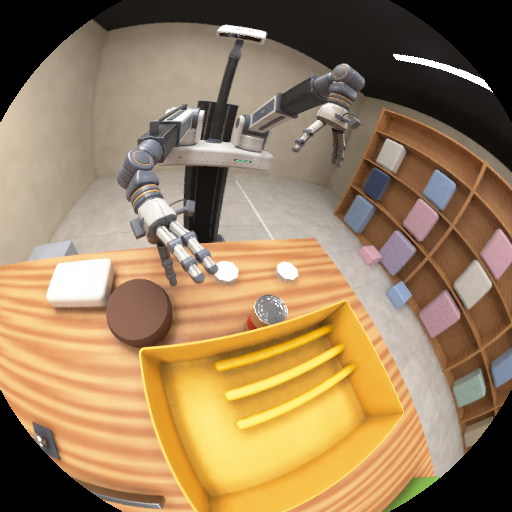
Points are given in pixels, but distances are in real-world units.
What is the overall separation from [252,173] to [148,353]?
4.06 metres

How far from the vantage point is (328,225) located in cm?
281.4

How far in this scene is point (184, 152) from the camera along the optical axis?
60.6 cm

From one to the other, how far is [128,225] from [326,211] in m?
3.39

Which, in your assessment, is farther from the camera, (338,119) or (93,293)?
(338,119)

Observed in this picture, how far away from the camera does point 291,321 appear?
26.5 cm

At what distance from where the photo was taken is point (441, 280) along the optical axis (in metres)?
1.51

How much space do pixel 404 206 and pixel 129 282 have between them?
3326 millimetres

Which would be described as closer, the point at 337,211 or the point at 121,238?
the point at 121,238

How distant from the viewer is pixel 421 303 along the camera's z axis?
182.0 centimetres

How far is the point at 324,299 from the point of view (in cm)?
46.8

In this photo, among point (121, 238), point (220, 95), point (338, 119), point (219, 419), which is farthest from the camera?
point (121, 238)

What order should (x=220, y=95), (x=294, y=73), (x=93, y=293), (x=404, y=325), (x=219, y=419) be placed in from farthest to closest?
(x=294, y=73) > (x=404, y=325) > (x=220, y=95) > (x=93, y=293) > (x=219, y=419)

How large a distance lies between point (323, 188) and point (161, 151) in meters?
5.02

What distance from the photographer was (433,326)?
1.41 metres

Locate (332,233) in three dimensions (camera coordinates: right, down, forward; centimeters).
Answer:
(125.4, -36.9, 264.7)

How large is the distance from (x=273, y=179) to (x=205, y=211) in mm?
3139

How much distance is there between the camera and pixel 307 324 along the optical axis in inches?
13.42

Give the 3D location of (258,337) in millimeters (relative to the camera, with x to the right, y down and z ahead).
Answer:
(4, 138, 272)

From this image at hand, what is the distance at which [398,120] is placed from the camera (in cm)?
161.4

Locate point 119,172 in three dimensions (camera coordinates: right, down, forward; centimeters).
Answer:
(-26.0, -15.9, 23.2)

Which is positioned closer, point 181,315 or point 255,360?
point 255,360

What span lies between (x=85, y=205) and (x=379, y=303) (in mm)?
4414
